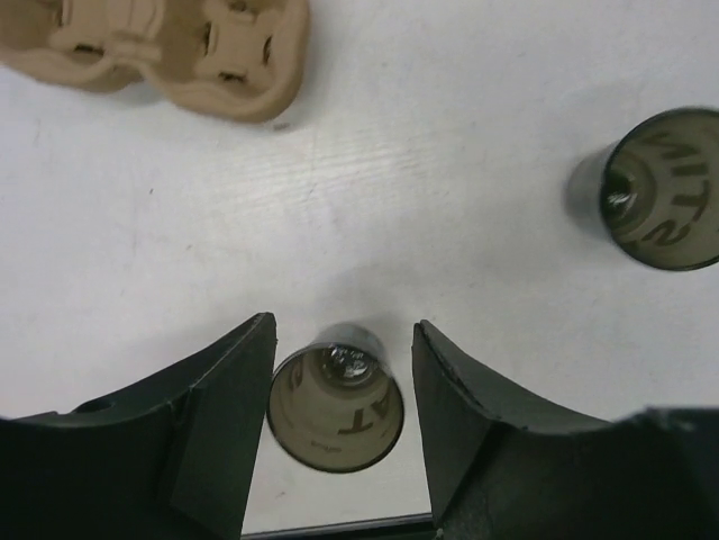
Query: distance from camera to point (x=449, y=519)? (in inches) Number only.
Result: 3.5
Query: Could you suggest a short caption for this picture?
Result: A gripper's two black fingers reach toward one of two cups on a white tabletop.
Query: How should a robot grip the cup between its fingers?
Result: Gently, by its sides, without squeezing hard.
Query: What depth would a depth sensor at the camera report for point (x=411, y=336)? (in inches) Number only.
Result: 14.2
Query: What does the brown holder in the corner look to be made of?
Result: It appears to be made of molded paper pulp or cardboard.
Query: point (x=44, y=507) or point (x=495, y=89) nearer to camera
Result: point (x=44, y=507)
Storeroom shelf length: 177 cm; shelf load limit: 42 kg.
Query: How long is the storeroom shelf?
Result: The storeroom shelf is 177 cm long.
Query: How far away does the tray located at (x=169, y=51) sit from the point where this was shot? (in inches) Number only.
Result: 11.4
